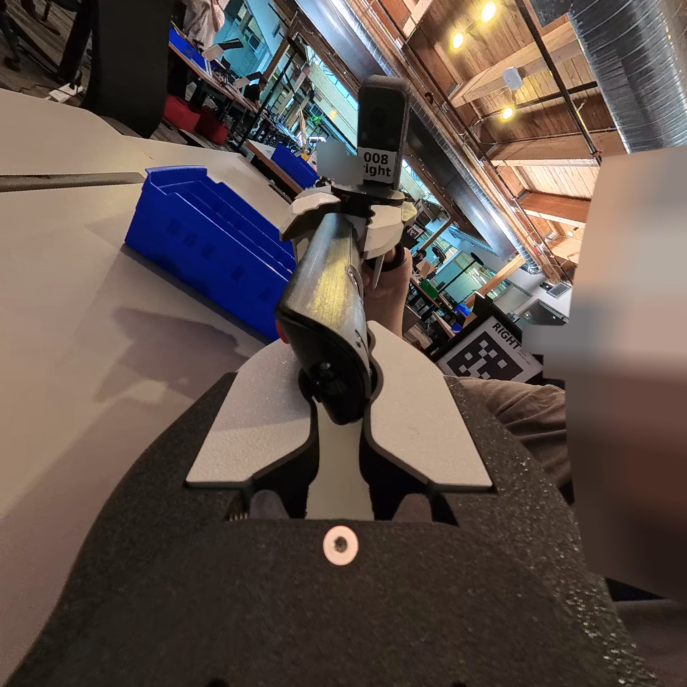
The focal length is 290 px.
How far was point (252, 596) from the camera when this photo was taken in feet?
0.142

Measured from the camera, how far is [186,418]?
0.077 meters

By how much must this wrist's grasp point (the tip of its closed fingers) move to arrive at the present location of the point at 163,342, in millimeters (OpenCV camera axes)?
(-195, 7, 169)

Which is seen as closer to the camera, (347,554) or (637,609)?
(347,554)

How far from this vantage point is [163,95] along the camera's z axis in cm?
122.6

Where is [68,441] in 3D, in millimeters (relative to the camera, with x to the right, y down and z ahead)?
(-189, 67, 198)

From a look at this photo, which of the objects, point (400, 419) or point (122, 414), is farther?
point (122, 414)

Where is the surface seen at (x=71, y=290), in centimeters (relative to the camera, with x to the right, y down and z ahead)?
(-26.2, -5.1, 27.7)

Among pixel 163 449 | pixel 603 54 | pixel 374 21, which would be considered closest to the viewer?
pixel 163 449

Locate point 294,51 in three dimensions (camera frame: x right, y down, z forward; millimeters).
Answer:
(-841, -5023, 4961)

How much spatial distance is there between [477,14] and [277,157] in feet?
12.924

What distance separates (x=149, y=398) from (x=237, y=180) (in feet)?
3.752

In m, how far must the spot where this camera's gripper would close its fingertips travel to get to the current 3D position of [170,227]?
0.339

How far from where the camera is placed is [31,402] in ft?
0.649

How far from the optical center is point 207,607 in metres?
0.042

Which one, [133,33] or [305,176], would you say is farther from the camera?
[305,176]

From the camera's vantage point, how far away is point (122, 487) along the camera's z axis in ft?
0.200

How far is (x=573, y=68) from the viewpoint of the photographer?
121.40 inches

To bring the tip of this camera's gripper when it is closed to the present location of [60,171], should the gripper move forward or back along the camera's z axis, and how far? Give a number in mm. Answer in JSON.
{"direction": "forward", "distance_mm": 242}

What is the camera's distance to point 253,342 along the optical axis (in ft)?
1.417

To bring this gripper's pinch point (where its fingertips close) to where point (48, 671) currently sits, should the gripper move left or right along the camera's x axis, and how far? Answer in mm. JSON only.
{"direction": "left", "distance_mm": 39}

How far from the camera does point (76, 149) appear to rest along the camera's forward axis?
0.449 metres

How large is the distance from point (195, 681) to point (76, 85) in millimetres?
2940

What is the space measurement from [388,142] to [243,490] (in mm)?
304

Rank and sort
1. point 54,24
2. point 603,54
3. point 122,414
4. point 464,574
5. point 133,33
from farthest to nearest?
1. point 54,24
2. point 603,54
3. point 133,33
4. point 122,414
5. point 464,574

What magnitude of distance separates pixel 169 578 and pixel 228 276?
0.405m

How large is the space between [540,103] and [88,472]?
5593mm
